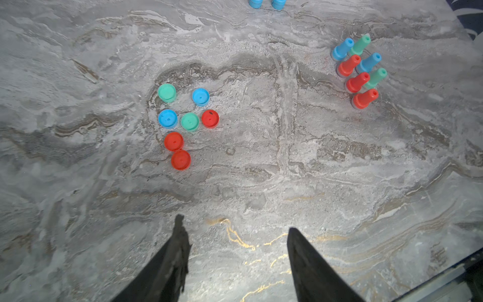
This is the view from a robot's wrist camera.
1. If someone pokes the right side of the green cap located at x=356, y=50 from the camera's perspective, does it slide closer or farther with respect to the outer red cap located at x=180, y=157?
closer
2. Suppose a caption reads 'the green cap located at x=356, y=50 appears on the right side of the outer red cap located at x=180, y=157'. Is the caption correct?
yes
3. Suppose the planner flips the frame vertically. Which side, left or right, holds the blue cap located at x=168, y=117?
left
4. Rejecting the object shown higher in the frame, which of the green cap located at x=356, y=50 or the blue cap located at x=168, y=117 would be chosen?
the blue cap
5. After turning the picture upside down, would the blue cap located at x=168, y=117 end up nearer the top edge than the green cap located at x=356, y=50?
yes
